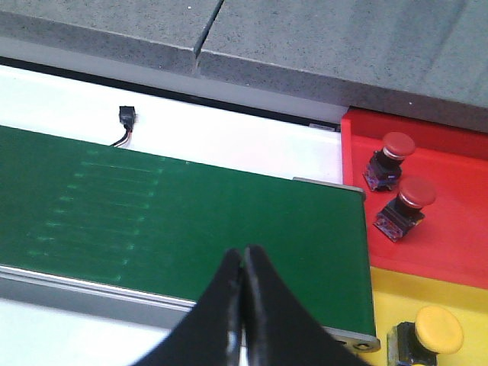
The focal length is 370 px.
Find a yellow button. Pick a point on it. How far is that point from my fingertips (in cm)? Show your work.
Where the fingertips would meet: at (251, 277), depth ≈ 11.7 cm
Yellow button: at (438, 328), depth ≈ 29.9 cm
Forward = object depth - fingertip depth = 29.9 - 11.7 = 18.2 cm
Right of the fingertips ≈ 15.2 cm
Down from the fingertips ≈ 9.0 cm
Total distance = sqrt(forward^2 + right^2 + down^2) = sqrt(18.2^2 + 15.2^2 + 9.0^2) = 25.4 cm
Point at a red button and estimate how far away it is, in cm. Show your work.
Location: (417, 191)
Opposite edges: (399, 192), (435, 192)
Size in the image = 435 - 399 = 36 px
Physical size ≈ 3.6 cm
Distance = focal length * physical size / size in the image = 370 * 3.6 / 36 = 37.0 cm
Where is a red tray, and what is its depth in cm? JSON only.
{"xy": [446, 248], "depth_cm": 43.7}
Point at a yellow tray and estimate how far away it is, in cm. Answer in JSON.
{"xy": [400, 293], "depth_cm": 39.1}
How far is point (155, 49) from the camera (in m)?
0.499
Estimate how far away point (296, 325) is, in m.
0.072
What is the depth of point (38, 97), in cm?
53.6
